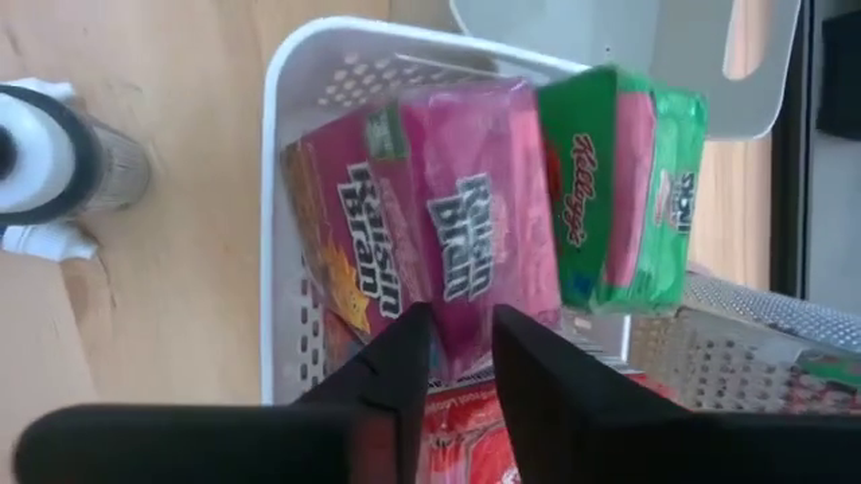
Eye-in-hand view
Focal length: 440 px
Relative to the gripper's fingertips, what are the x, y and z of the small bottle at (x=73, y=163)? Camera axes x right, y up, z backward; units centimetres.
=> [-10.3, 4.0, -0.4]
